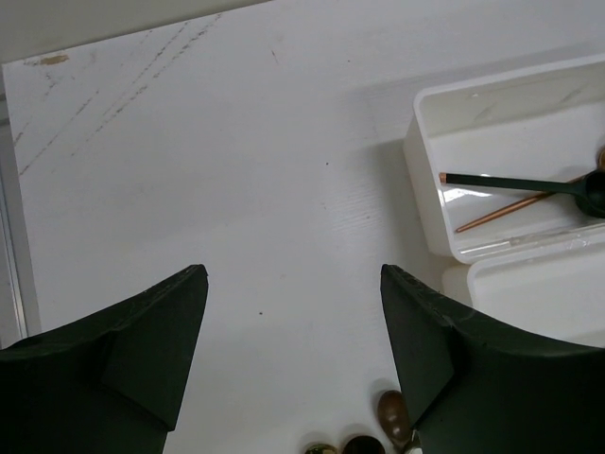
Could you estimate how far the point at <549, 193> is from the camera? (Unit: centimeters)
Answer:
The camera is 36.8 cm from the point at <549, 193>.
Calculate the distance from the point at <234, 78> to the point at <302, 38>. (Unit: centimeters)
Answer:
My estimate is 8.5 cm.
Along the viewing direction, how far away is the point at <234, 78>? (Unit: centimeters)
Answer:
Approximately 39.4 cm.
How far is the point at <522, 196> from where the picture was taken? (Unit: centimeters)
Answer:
37.1 cm from the camera.
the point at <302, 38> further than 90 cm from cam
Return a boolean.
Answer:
false
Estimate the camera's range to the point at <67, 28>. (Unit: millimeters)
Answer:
It's roughly 379 mm from the lens.
